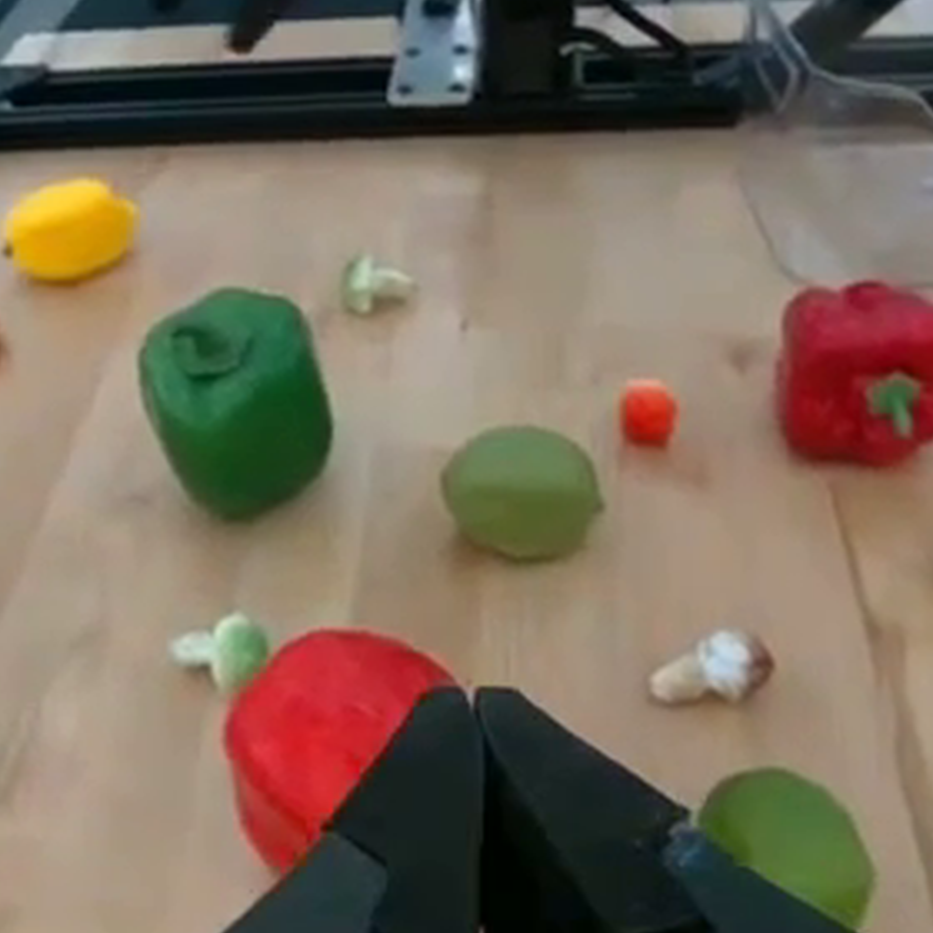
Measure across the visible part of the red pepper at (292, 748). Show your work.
Actual size: about 6.6 cm
Edges: (238, 810), (388, 640)
Size in the image = sqrt((388 - 238)^2 + (810 - 640)^2) = 227 px
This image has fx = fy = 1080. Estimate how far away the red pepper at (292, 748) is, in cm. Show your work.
Depth = focal length * actual size / size in the image = 1080 * 6.6 / 227 = 31.4 cm
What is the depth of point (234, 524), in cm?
45.7
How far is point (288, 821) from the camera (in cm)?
29.9
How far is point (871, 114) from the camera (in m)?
0.55
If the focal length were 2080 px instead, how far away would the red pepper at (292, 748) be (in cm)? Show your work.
Depth = focal length * actual size / size in the image = 2080 * 6.6 / 227 = 60.5 cm
